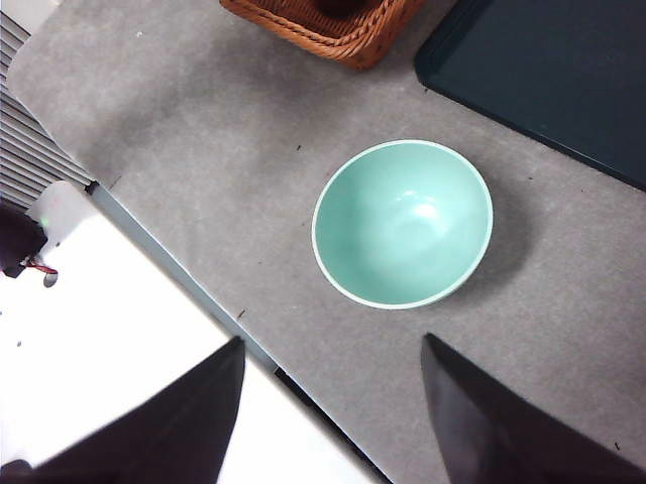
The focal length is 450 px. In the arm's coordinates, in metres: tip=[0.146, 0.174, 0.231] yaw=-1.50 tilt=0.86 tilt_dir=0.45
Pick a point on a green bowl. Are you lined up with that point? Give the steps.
Green bowl: at (402, 224)
Going straight down, the gripper lands at: (453, 406)
Error right in the picture ≈ -0.026 m
Error up in the picture ≈ 0.134 m
Picture right, in the arm's axes = (cos(yaw), sin(yaw)) = (cos(-1.50), sin(-1.50)) = (0.071, -0.997)
Picture up, in the arm's axes = (-sin(yaw), cos(yaw)) = (0.997, 0.071)
Move = error right × picture right + error up × picture up = -0.026 × (0.071, -0.997) + 0.134 × (0.997, 0.071) = (0.132, 0.035) m
New position = tip + move = (0.146, 0.174) + (0.132, 0.035) = (0.278, 0.209) m
Length of the move = √(0.132² + 0.035²) = 0.137 m
Lined up (within 0.02 m)? 0.137 ≥ 0.02, so no
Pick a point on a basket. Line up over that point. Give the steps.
Basket: at (357, 39)
Going straight down, the gripper lands at: (453, 406)
Error right in the picture ≈ -0.037 m
Error up in the picture ≈ 0.264 m
Picture right, in the arm's axes = (cos(yaw), sin(yaw)) = (cos(-1.50), sin(-1.50)) = (0.071, -0.997)
Picture up, in the arm's axes = (-sin(yaw), cos(yaw)) = (0.997, 0.071)
Move = error right × picture right + error up × picture up = -0.037 × (0.071, -0.997) + 0.264 × (0.997, 0.071) = (0.261, 0.056) m
New position = tip + move = (0.146, 0.174) + (0.261, 0.056) = (0.407, 0.230) m
Length of the move = √(0.261² + 0.056²) = 0.267 m
Lined up to begin with (within 0.02 m)? 0.267 ≥ 0.02, so no
